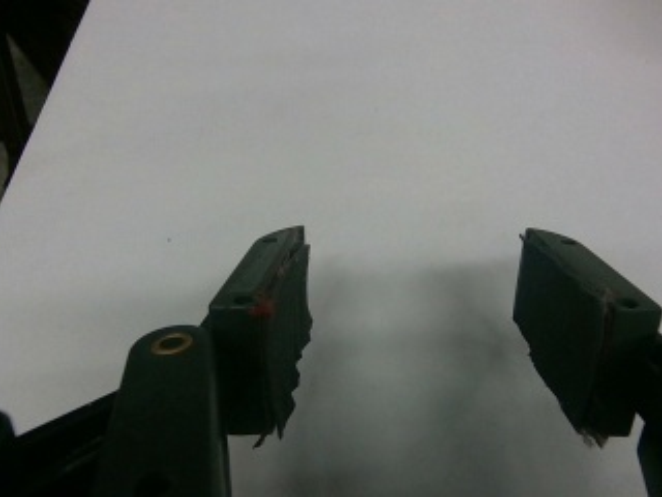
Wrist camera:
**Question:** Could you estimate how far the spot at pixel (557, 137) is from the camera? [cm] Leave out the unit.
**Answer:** 14.3

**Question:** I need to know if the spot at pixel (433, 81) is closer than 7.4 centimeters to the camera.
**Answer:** nope

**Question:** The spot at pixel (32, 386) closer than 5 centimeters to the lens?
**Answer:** nope

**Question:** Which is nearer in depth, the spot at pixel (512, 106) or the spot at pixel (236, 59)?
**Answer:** spot at pixel (512, 106)

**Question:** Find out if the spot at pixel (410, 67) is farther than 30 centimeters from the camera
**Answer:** nope

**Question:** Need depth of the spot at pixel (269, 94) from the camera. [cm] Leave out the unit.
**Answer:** 17.0

